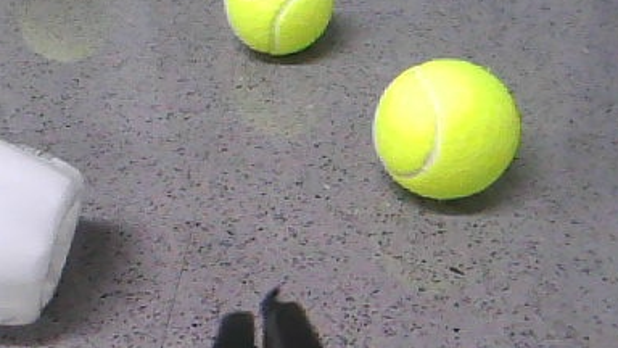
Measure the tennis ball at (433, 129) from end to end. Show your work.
Real size ≈ 6.5 cm
Edge pixels: (374, 129), (519, 129)
Size in pixels = 519 - 374 = 145 px
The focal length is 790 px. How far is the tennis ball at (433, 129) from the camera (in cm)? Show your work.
Depth = focal length * real size / size in pixels = 790 * 6.5 / 145 = 35.4 cm
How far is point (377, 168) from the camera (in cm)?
41.0
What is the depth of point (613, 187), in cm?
38.7
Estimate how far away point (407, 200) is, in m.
0.387
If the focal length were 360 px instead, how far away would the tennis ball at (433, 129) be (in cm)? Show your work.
Depth = focal length * real size / size in pixels = 360 * 6.5 / 145 = 16.1 cm
